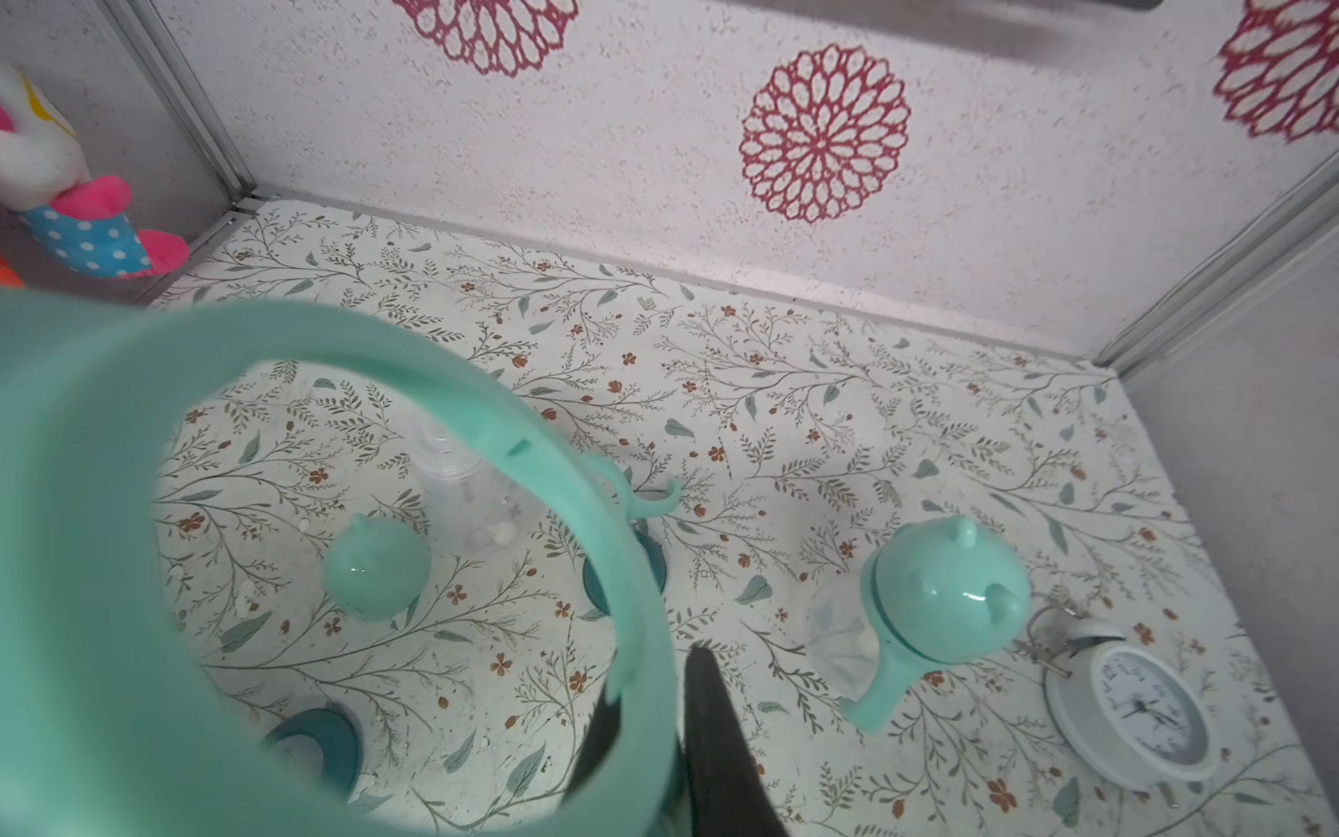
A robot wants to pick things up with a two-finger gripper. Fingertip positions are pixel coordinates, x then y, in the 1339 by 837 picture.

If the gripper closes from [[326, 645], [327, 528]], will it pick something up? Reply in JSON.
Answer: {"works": false, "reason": "slips"}

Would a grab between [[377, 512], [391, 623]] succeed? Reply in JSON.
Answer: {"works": true}

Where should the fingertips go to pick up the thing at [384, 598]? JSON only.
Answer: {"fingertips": [[369, 629], [384, 513]]}

